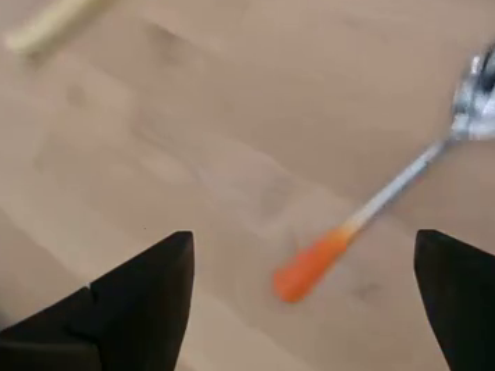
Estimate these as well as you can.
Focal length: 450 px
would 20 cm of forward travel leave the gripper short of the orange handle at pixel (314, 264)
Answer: no
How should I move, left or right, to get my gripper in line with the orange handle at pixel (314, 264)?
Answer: right
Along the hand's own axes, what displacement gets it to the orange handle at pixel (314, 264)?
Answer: right: 2.2 cm, down: 8.8 cm and forward: 13.2 cm
